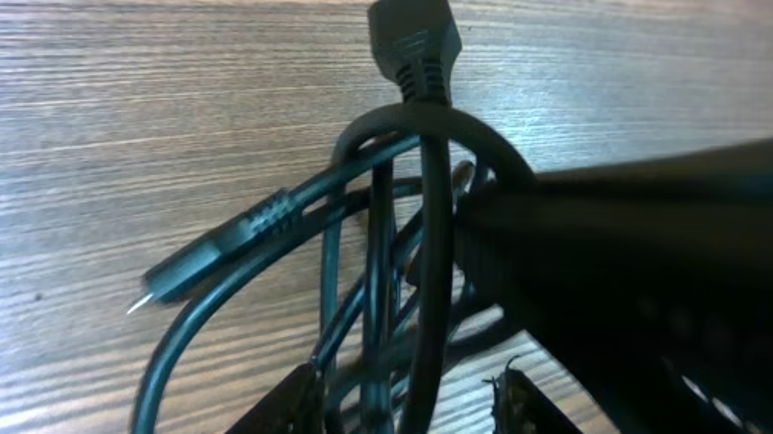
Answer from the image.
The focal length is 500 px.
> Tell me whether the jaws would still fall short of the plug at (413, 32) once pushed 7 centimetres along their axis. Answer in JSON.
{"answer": false}
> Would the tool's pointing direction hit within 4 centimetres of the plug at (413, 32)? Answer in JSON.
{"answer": false}
